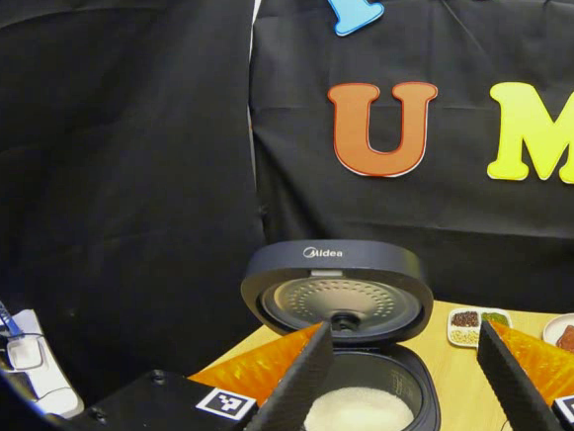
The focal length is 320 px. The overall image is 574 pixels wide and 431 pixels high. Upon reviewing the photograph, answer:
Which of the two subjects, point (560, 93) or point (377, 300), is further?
point (560, 93)

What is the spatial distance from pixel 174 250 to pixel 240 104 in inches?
20.72

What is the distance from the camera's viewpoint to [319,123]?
0.87m

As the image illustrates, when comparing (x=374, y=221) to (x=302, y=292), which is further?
(x=374, y=221)

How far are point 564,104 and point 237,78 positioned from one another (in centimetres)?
93.5

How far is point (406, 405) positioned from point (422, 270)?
296 millimetres

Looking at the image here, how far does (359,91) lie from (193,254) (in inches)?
28.11

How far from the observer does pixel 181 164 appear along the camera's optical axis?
87.2cm

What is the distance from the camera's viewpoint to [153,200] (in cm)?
84.1

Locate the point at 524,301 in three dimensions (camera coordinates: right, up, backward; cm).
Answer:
(61.7, -29.0, -65.5)

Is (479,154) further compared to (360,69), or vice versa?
(360,69)

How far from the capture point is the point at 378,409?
395 millimetres

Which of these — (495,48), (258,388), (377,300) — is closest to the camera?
(258,388)

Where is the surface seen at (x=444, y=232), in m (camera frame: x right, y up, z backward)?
(0.406, -0.056, -0.749)

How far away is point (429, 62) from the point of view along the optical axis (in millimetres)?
661

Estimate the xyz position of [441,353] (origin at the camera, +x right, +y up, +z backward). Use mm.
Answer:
(276, -324, -523)

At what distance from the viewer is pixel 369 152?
2.676ft

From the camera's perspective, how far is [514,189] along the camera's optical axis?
62.4 centimetres

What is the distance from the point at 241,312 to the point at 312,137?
693 mm

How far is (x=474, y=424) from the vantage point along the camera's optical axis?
331 mm

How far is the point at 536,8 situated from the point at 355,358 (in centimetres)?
96.9

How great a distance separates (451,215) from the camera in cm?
73.2

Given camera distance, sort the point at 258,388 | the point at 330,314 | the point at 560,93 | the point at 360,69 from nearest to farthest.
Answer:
the point at 258,388
the point at 330,314
the point at 560,93
the point at 360,69
